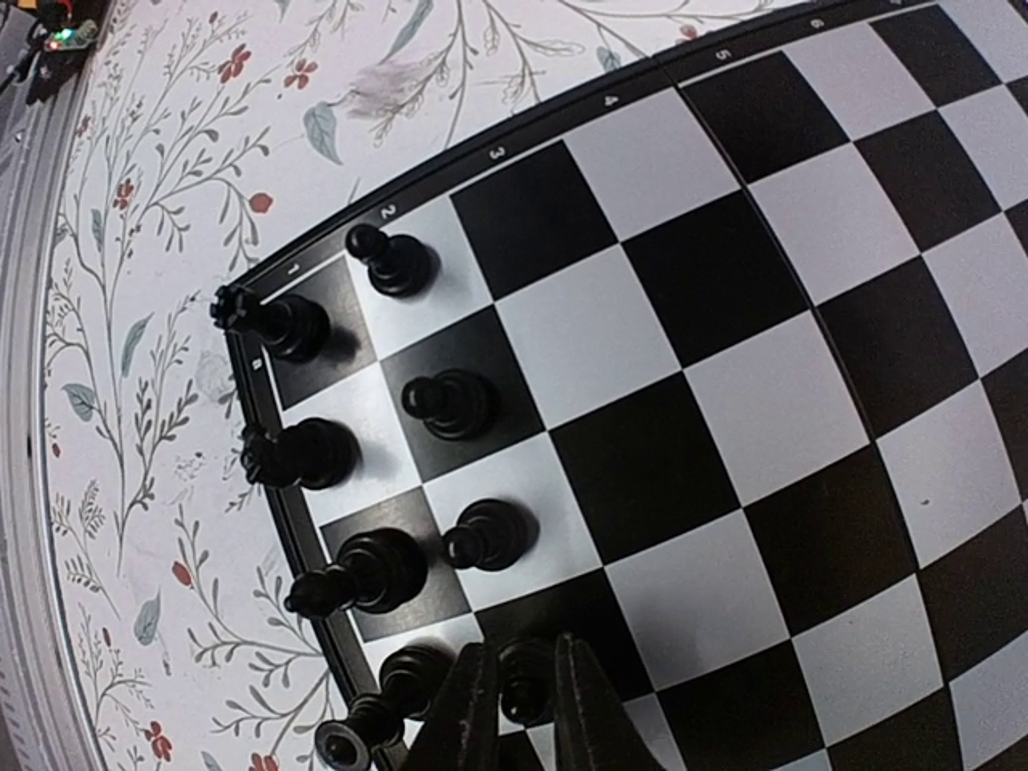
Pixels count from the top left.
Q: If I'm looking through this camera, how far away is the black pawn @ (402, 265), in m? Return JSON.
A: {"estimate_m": 0.123}
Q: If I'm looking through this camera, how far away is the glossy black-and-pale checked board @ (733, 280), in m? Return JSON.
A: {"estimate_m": 0.111}
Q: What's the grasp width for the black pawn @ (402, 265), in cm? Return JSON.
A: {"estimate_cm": 1.4}
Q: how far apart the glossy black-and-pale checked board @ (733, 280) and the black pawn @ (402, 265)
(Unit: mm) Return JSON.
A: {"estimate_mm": 74}
